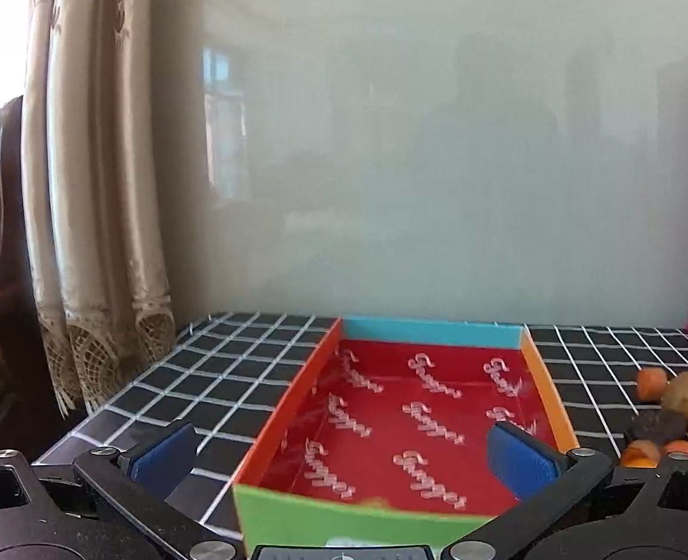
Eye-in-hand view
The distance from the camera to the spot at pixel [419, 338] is 0.391 m.
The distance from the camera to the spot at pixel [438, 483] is 0.257 m.
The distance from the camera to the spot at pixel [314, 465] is 0.279 m.
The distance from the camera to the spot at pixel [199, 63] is 0.589 m.
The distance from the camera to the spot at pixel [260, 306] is 0.653 m.
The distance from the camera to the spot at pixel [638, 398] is 0.339 m.
